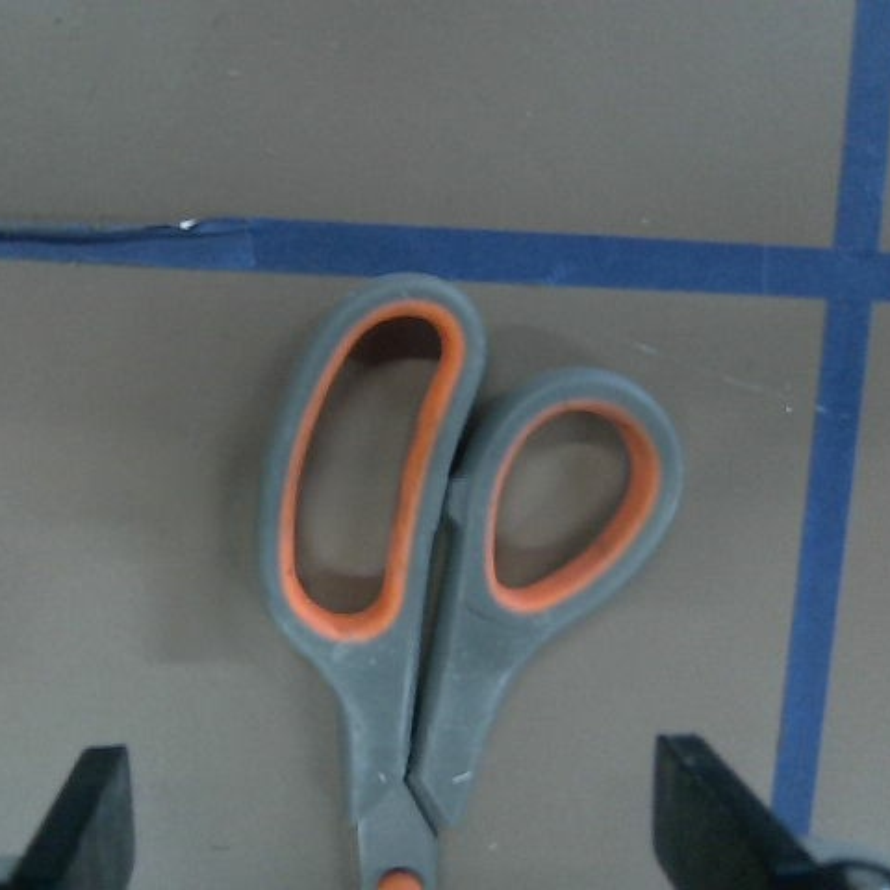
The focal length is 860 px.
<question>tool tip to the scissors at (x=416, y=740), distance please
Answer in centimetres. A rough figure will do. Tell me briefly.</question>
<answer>The distance from the fingertips to the scissors at (x=416, y=740) is 1 centimetre.</answer>
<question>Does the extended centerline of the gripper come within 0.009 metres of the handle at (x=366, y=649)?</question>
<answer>No</answer>
